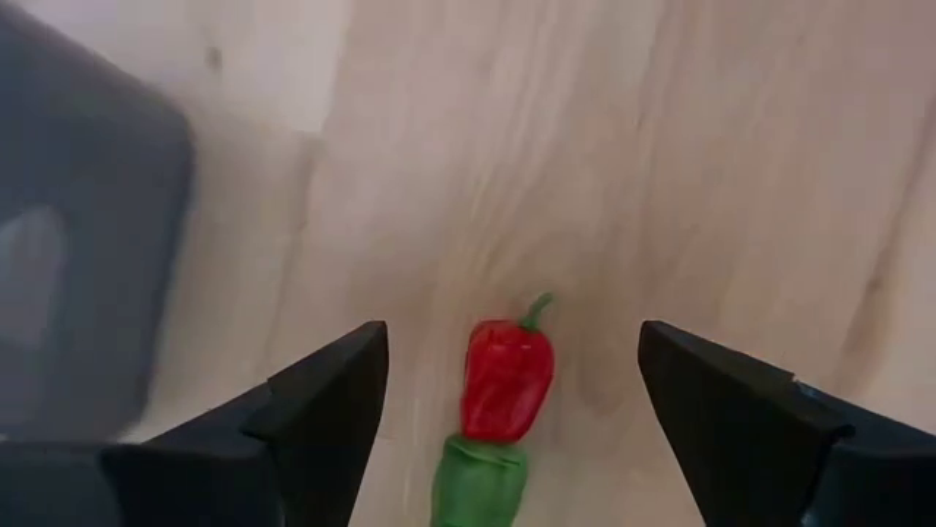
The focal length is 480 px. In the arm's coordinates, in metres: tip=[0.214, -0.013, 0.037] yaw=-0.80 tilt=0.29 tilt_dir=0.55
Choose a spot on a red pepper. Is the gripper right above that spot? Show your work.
Red pepper: pixel (509, 376)
Spot straight below the gripper: (497, 323)
Error right in the picture ≈ 0.004 m
Error up in the picture ≈ -0.015 m
Picture right, in the arm's axes = (cos(yaw), sin(yaw)) = (cos(-0.80), sin(-0.80)) = (0.697, -0.717)
Picture up, in the arm's axes = (-sin(yaw), cos(yaw)) = (0.717, 0.697)
Move = error right * picture right + error up * picture up = 0.004 * (0.697, -0.717) + (-0.015) * (0.717, 0.697) = (-0.008, -0.013) m
New position = tip + move = (0.214, -0.013) + (-0.008, -0.013) = (0.206, -0.026) m
Length of the move = sqrt((-0.008)^2 + (-0.013)^2) = 0.015 m
Lined up (within 0.02 m)? 0.015 < 0.02, so yes
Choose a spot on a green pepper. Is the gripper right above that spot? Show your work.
Green pepper: pixel (480, 483)
Spot straight below the gripper: (497, 323)
Error right in the picture ≈ -0.005 m
Error up in the picture ≈ -0.050 m
Picture right, in the arm's axes = (cos(yaw), sin(yaw)) = (cos(-0.80), sin(-0.80)) = (0.697, -0.717)
Picture up, in the arm's axes = (-sin(yaw), cos(yaw)) = (0.717, 0.697)
Move = error right * picture right + error up * picture up = -0.005 * (0.697, -0.717) + (-0.050) * (0.717, 0.697) = (-0.039, -0.031) m
New position = tip + move = (0.214, -0.013) + (-0.039, -0.031) = (0.175, -0.044) m
Length of the move = sqrt((-0.039)^2 + (-0.031)^2) = 0.050 m
Lined up (within 0.02 m)? 0.050 >= 0.02, so no
